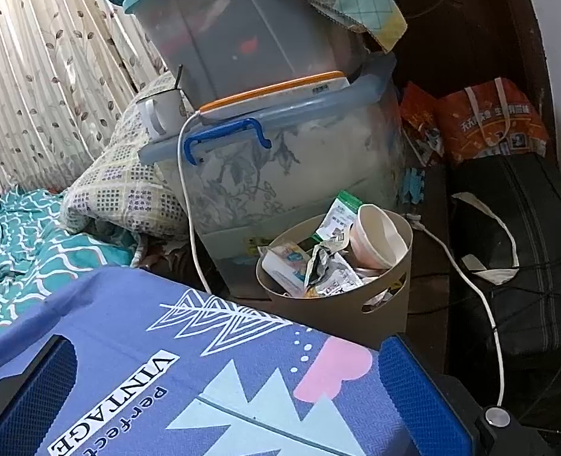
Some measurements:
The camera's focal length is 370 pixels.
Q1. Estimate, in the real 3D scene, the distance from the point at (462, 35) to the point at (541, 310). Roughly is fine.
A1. 100 cm

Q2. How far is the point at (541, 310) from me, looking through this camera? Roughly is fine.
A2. 52 cm

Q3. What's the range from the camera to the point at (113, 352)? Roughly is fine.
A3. 41 cm

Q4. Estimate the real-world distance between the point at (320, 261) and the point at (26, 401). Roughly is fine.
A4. 40 cm

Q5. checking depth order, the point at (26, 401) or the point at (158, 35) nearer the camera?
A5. the point at (26, 401)

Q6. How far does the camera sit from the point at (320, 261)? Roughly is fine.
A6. 45 cm

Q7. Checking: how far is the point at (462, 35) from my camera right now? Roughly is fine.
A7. 107 cm

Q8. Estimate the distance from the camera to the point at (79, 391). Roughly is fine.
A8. 35 cm

